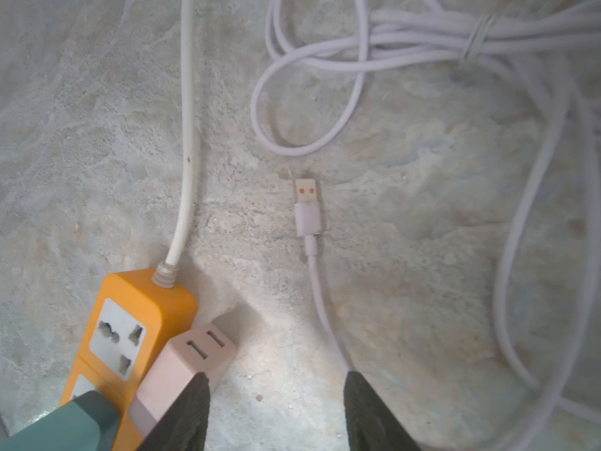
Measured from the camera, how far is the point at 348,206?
0.142 metres

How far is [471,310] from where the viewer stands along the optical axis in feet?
0.411

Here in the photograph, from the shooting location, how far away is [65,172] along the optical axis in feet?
0.643

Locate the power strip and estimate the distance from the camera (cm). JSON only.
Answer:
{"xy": [144, 297], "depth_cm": 13.3}

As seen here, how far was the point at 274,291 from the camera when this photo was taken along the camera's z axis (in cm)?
14.7

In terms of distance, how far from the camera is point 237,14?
0.545 feet

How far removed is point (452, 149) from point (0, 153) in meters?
0.373

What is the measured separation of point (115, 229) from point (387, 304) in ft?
0.636

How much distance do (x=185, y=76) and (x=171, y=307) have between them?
135 millimetres

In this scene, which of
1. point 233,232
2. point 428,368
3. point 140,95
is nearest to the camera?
point 428,368

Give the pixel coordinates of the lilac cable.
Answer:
(307,218)

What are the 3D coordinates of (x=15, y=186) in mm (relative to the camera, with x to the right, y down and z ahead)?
(-264, -34, 211)

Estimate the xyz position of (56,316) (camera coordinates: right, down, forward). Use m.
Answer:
(-0.204, 0.070, 0.188)

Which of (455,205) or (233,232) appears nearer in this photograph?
(455,205)

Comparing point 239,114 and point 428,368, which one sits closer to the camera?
point 428,368

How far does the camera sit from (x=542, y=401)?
0.117 meters

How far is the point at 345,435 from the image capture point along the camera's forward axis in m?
0.132

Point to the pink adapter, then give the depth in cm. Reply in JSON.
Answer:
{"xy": [180, 371], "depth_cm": 11.5}

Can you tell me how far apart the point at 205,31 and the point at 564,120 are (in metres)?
0.201

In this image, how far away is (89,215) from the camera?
0.611ft
